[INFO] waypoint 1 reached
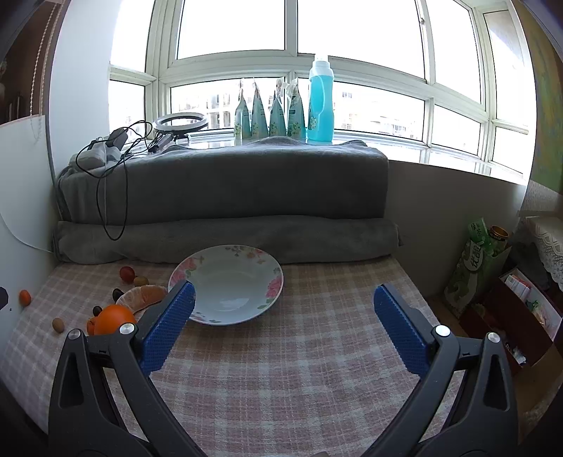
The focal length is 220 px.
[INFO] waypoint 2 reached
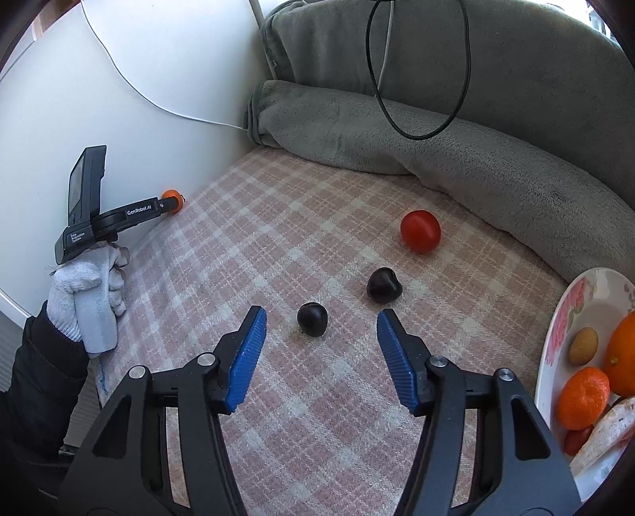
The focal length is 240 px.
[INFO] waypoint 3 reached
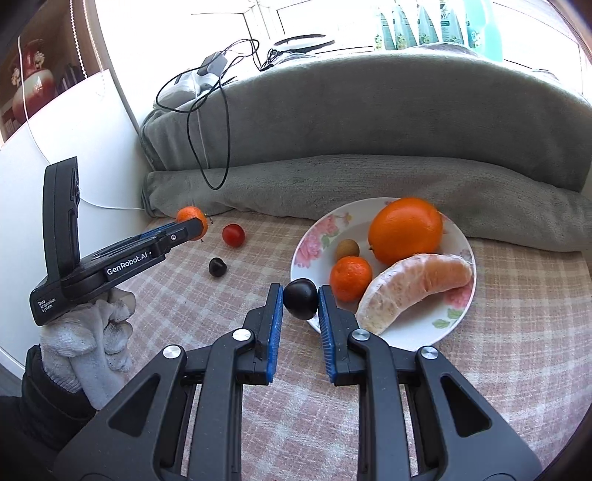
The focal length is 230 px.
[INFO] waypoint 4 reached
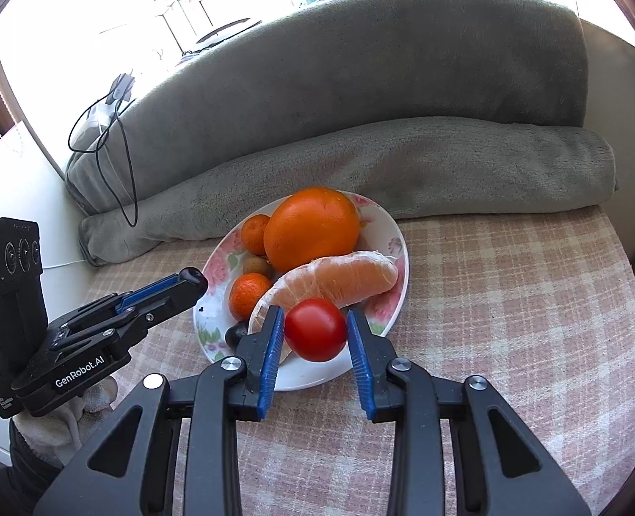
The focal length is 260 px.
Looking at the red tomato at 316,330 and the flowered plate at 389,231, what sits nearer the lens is the red tomato.
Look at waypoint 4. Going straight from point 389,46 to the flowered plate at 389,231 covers 5.9 in.
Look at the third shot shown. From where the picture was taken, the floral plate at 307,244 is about 9.4 in away.
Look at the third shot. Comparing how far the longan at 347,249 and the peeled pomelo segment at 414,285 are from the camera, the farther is the longan.
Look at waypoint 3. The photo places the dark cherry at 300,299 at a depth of 4.6 in.
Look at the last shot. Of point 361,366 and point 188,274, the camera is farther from point 188,274.
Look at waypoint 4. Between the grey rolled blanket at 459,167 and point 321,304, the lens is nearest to point 321,304.
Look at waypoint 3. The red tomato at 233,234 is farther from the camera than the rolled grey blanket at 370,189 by 1.8 in.
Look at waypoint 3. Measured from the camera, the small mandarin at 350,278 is 7.3 in away.
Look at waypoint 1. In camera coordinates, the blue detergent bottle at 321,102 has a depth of 23.3 in.
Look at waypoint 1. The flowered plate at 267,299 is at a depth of 11.2 in.
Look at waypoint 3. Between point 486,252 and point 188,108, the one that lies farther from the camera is point 188,108.
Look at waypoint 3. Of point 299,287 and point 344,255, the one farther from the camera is point 344,255.
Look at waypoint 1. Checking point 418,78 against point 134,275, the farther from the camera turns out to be point 418,78.
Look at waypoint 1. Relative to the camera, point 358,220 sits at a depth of 16.2 in.
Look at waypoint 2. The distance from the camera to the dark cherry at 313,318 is 6.0 in.
